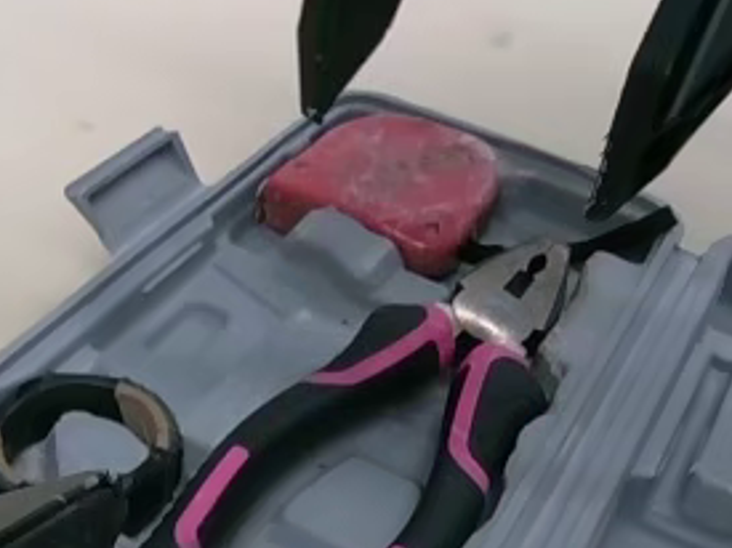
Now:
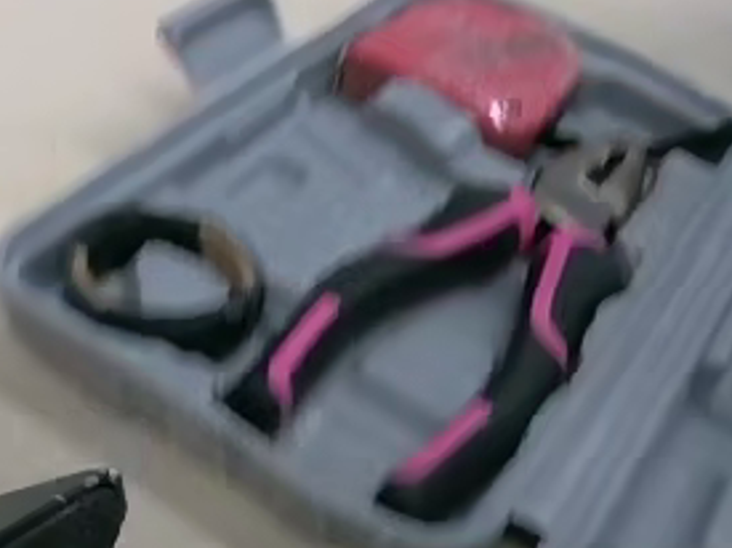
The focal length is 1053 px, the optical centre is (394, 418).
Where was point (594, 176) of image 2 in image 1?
[516, 286]
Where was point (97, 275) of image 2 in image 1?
[13, 455]
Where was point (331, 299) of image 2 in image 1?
[243, 445]
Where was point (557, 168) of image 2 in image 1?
[477, 281]
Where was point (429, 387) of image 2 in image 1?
[349, 530]
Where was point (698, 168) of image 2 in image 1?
[622, 269]
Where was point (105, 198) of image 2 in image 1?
[19, 371]
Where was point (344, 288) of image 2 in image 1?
[257, 432]
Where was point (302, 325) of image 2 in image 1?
[211, 478]
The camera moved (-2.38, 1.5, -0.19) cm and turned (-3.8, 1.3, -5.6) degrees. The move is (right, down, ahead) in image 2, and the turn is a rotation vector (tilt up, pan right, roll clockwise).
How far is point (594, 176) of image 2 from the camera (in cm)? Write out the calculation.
In image 1: (516, 286)
Lens distortion: small
Without the rotation = (516, 286) rotated by (3.8, -1.3, 5.6) degrees = (509, 226)
Parallax in x = 509 - 594 = -85 px
Pixels from centre = 509 - 394 = 115 px
Depth = (focal length * move right - pixels from centre * move ahead) / parallax = (1053 * (-2.38) - 115 * (-0.19)) / (-85) = (-2506.14 - (-21.85)) / (-85) = -2484.29 / (-85) = 29.2 cm
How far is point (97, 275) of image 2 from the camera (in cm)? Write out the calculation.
In image 1: (13, 455)
Lens distortion: small
Without the rotation = (13, 455) rotated by (3.8, -1.3, 5.6) degrees = (-13, 346)
Parallax in x = -13 - 97 = -110 px
Pixels from centre = -13 - 394 = -407 px
Depth = (focal length * move right - pixels from centre * move ahead) / parallax = (1053 * (-2.38) - (-407) * (-0.19)) / (-110) = (-2506.14 - 77.33) / (-110) = -2583.47 / (-110) = 23.5 cm
